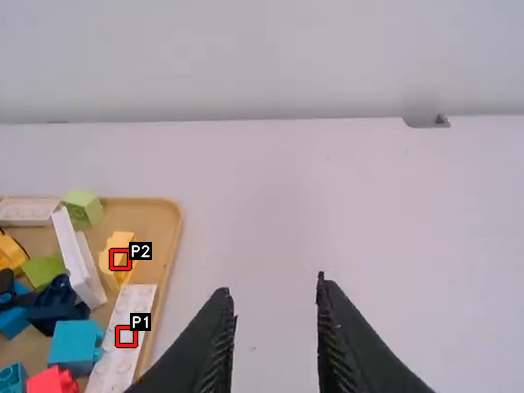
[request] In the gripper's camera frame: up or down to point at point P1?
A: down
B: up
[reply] A
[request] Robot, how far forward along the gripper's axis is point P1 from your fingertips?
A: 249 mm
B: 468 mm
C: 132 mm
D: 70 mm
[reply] C
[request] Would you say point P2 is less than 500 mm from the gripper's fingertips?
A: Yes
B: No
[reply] A
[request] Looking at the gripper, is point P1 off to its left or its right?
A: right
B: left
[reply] B
